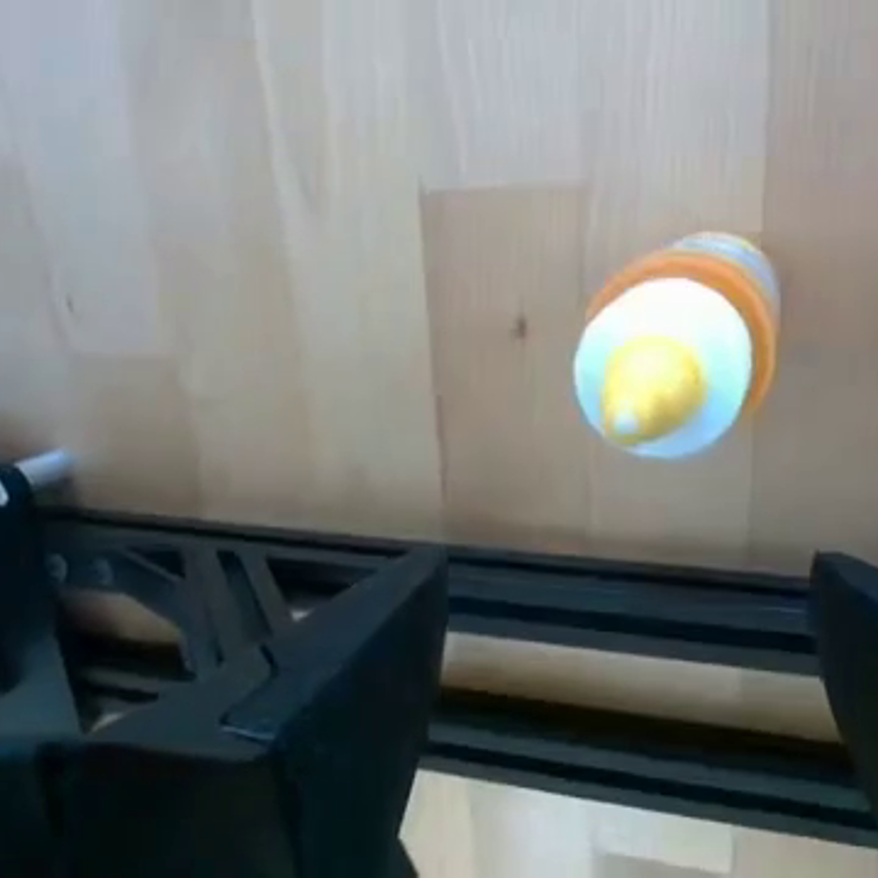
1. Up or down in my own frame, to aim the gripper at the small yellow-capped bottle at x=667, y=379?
It's up in the gripper's frame.
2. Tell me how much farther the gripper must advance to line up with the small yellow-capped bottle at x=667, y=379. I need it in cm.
That'd be 1.5 cm.
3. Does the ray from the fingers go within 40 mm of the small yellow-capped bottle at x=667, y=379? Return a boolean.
true
